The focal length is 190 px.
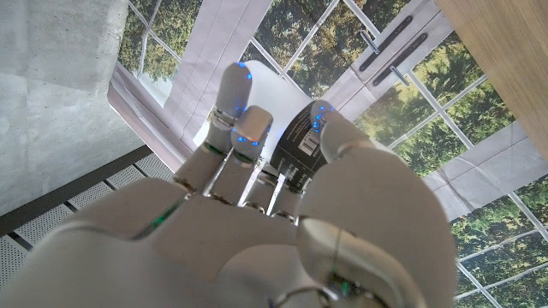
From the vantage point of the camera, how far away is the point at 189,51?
577mm

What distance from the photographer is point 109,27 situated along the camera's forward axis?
24.59 inches

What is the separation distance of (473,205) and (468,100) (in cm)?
26.1

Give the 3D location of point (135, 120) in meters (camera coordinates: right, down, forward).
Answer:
(-0.558, -0.148, 0.756)

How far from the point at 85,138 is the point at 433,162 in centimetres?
140.5

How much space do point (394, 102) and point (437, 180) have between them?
0.743 ft

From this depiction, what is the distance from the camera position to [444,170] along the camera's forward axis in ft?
1.602

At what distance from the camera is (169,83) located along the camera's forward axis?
2.135 ft

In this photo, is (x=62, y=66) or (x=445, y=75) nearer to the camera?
(x=445, y=75)

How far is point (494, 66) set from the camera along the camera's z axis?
1.140 ft

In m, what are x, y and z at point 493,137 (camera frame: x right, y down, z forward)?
(0.490, -0.049, 0.434)

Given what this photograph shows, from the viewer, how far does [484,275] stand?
57.1cm

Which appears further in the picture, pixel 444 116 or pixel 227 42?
pixel 227 42

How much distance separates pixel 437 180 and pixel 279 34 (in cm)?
53.7

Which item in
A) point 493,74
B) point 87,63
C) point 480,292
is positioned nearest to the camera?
point 493,74

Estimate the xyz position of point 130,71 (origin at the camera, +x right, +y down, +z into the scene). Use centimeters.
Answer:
(-52.9, -29.8, 69.1)

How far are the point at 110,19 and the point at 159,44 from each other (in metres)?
0.179

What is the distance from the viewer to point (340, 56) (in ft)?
1.497

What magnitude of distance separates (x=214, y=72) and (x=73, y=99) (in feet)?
2.004

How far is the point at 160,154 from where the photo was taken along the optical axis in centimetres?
77.4

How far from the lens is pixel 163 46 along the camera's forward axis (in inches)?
23.54

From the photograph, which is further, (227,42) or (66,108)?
(66,108)

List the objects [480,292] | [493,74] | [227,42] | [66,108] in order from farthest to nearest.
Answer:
[66,108] > [480,292] > [227,42] > [493,74]
